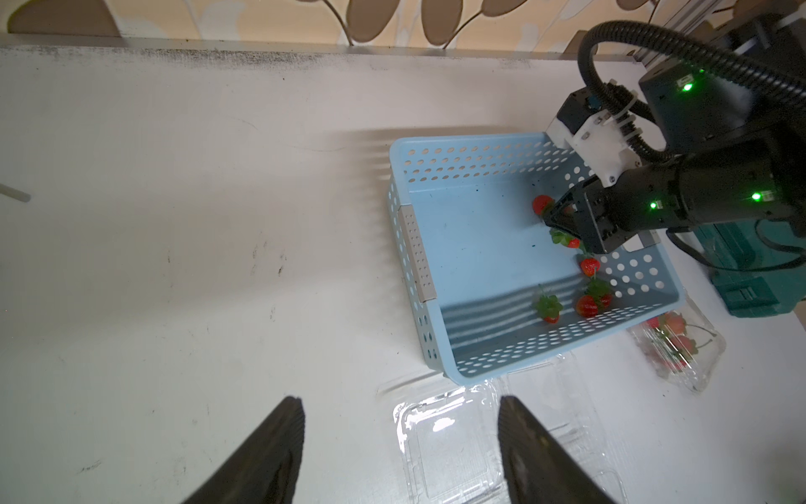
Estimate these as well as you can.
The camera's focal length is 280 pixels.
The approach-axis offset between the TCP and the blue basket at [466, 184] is 30.8 centimeters.
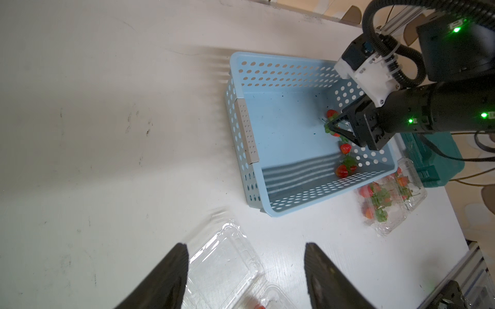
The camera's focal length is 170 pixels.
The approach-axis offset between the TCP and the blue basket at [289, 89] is 31.6 centimeters.
